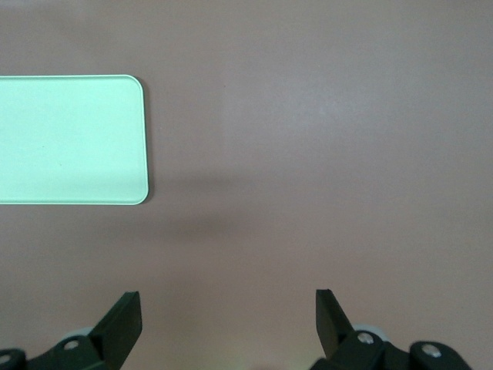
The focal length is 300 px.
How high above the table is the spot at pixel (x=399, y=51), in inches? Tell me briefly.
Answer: Its height is 0.0 inches.
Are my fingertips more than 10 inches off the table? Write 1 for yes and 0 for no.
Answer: 1
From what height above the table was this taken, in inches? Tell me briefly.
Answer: The camera is at 24.2 inches.
